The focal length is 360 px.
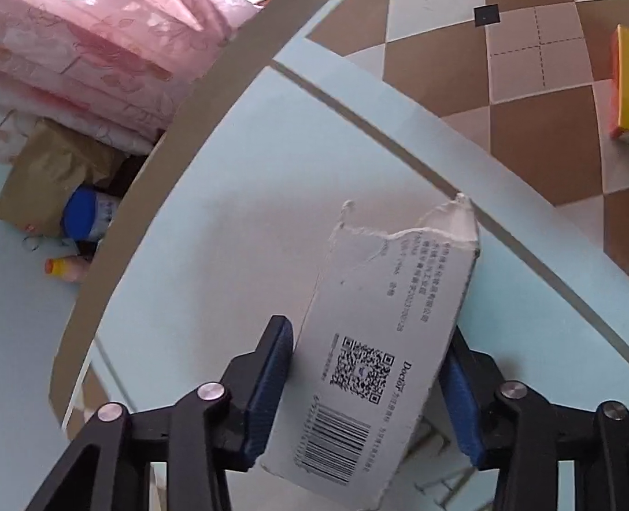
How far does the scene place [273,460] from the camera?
0.108 metres

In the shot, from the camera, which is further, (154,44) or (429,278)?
(154,44)

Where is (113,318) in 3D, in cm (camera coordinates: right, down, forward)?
(-14.2, 4.5, 21.9)

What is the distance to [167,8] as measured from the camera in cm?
55.6

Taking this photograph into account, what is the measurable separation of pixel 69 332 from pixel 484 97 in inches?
13.47

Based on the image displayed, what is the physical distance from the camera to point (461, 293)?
90 mm

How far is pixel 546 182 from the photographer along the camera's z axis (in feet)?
0.366

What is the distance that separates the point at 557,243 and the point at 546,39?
0.306ft

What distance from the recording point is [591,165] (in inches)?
4.06

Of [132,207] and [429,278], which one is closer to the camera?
[429,278]

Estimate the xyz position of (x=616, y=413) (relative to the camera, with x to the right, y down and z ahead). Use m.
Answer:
(0.069, 0.040, 0.055)

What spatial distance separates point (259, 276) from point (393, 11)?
147 millimetres

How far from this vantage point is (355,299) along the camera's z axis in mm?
102

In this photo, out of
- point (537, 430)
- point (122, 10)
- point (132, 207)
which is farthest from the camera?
point (122, 10)

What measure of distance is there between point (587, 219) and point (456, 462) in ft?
0.359

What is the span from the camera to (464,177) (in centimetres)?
12.6

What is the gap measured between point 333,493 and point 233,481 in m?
0.099

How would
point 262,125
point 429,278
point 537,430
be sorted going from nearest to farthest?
1. point 537,430
2. point 429,278
3. point 262,125

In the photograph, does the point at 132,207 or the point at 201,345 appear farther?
the point at 132,207

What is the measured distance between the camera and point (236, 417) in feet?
0.254

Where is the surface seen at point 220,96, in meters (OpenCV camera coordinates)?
(-0.057, -0.091, 0.188)

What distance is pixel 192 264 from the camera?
0.605 ft

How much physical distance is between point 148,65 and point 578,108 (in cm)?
74.9
